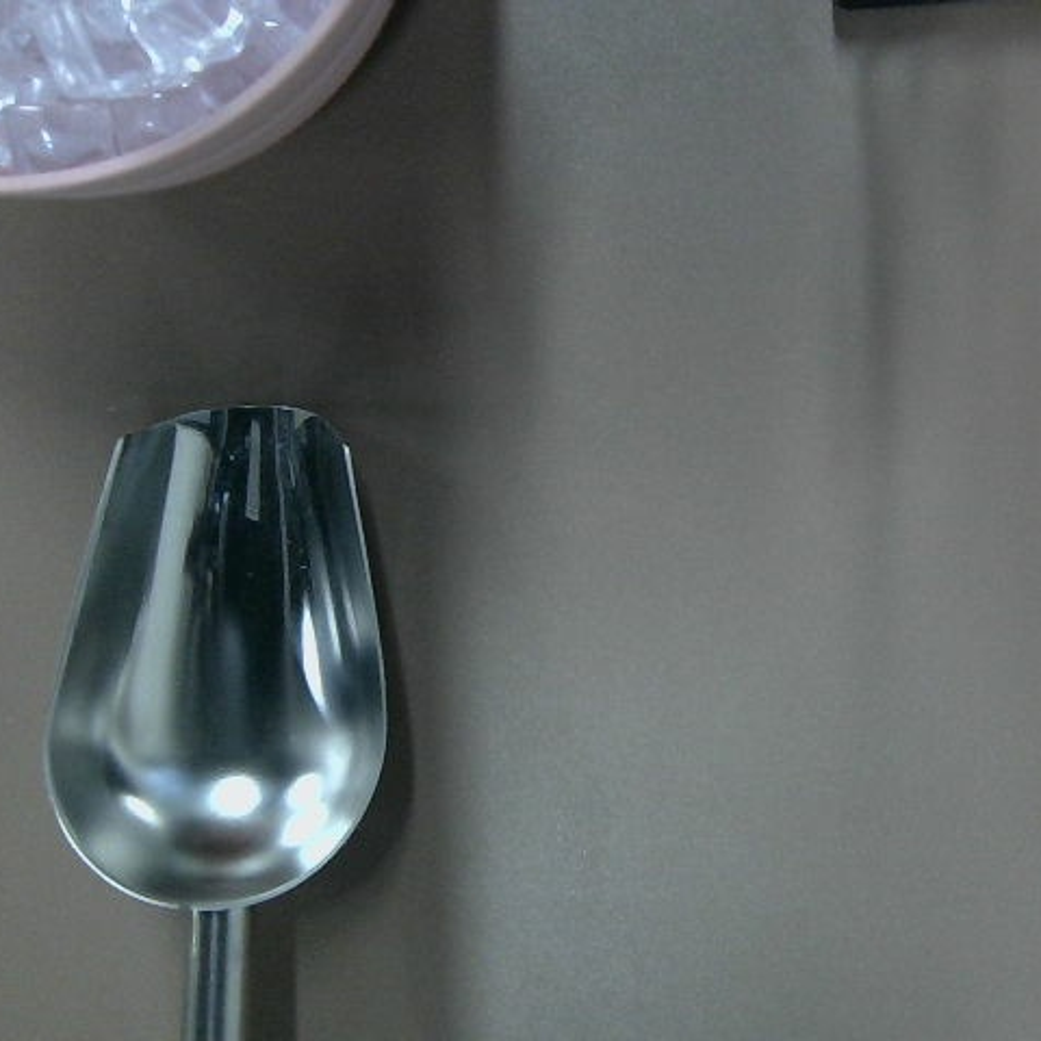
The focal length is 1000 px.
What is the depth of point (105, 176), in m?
0.23
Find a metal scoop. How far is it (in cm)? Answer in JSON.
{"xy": [217, 716], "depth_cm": 29.9}
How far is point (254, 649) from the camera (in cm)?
30.3
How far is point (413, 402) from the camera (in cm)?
32.4
